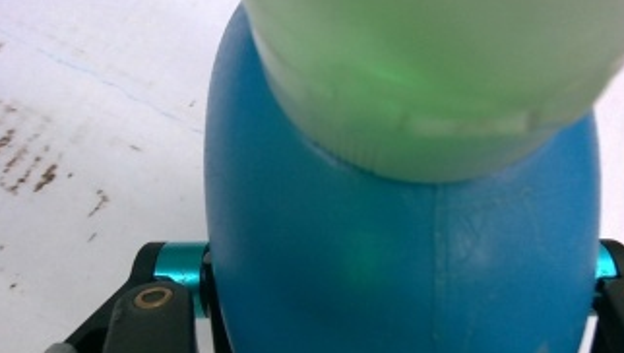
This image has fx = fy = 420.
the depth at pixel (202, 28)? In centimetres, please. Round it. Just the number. 27
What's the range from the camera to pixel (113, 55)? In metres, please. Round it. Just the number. 0.26
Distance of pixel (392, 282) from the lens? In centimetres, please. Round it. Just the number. 6
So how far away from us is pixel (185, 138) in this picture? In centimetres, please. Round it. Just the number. 24
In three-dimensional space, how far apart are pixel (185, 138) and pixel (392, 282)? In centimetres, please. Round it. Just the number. 20
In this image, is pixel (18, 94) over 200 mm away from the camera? Yes
